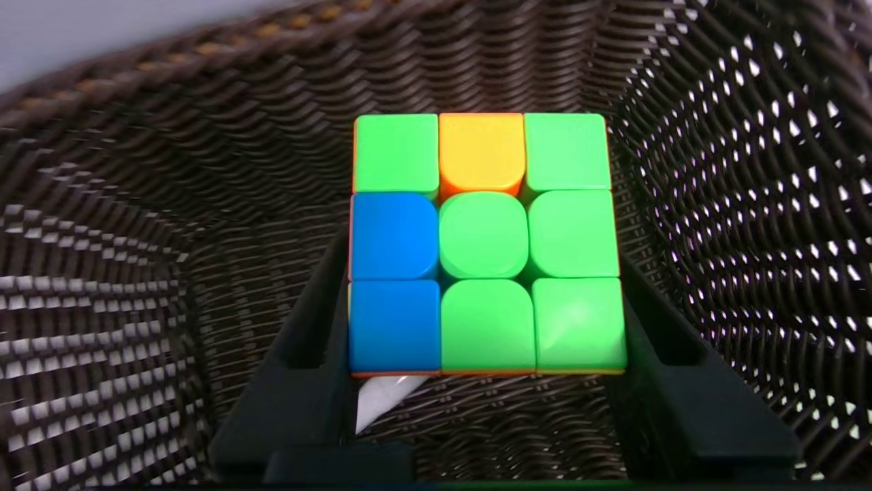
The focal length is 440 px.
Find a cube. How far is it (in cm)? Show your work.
Location: (484, 243)
Edge pixels: (439, 235), (528, 235)
Span in the image = 528 - 439 = 89 px
Real span ≈ 2.0 cm
Distance from the camera = focal length × real span / span in the image = 440 × 2.0 / 89 = 9.9 cm
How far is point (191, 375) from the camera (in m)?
0.21
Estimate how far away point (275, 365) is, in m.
0.08
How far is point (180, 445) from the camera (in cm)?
19.8
